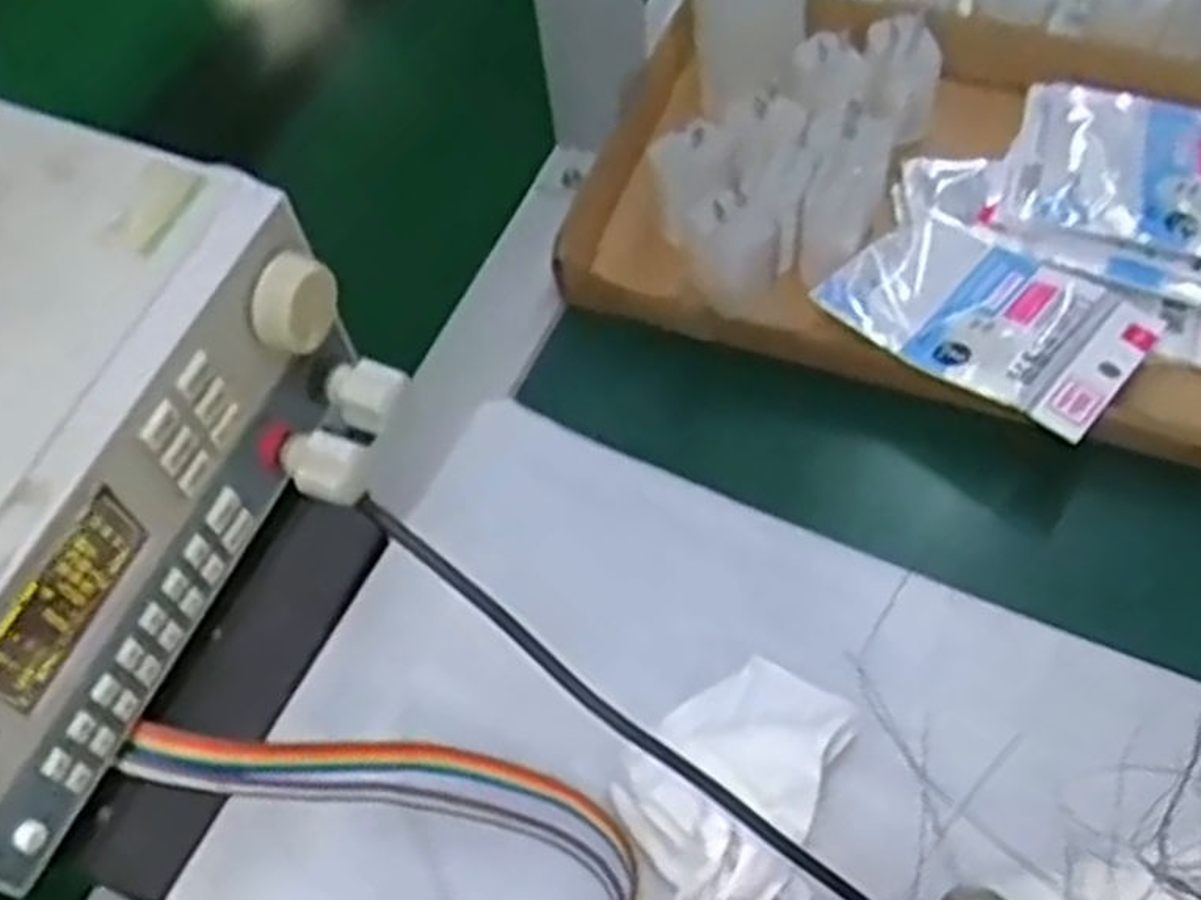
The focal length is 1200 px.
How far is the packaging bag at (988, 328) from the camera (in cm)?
56.4
